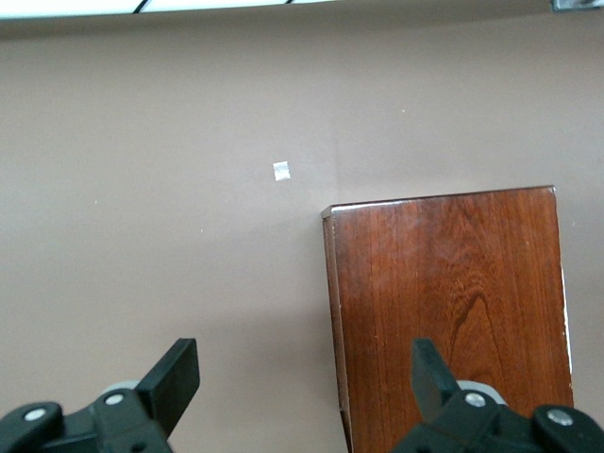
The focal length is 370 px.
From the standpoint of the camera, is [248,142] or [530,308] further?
[248,142]

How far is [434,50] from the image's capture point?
2.014ft

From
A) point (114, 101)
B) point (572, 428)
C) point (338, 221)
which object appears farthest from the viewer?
point (114, 101)

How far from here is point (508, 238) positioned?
0.410m

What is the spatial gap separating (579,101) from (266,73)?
21.09 inches

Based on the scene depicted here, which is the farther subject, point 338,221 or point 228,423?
point 228,423

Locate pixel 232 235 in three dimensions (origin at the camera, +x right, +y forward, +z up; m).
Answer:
(-0.121, 0.614, -0.008)

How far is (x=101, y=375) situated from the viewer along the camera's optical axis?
2.013 feet

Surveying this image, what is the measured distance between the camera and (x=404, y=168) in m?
0.617

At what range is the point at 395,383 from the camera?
40.8 cm

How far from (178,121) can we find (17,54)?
28.9cm

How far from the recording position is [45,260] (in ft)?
2.003

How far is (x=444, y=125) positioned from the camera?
0.616 meters

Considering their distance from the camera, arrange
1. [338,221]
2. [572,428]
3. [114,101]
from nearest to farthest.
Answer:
[572,428], [338,221], [114,101]

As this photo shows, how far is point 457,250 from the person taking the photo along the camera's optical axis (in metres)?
0.408

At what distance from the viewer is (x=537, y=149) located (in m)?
0.620

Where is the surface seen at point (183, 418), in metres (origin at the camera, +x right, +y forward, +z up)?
(-0.206, 0.616, -0.319)

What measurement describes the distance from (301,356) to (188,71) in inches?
20.30

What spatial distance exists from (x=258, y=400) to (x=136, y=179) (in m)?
0.425

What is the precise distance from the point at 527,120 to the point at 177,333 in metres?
0.695

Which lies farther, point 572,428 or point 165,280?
point 165,280

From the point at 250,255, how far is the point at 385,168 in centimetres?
27.0

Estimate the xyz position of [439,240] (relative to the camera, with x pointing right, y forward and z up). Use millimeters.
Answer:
(150, 407, -11)
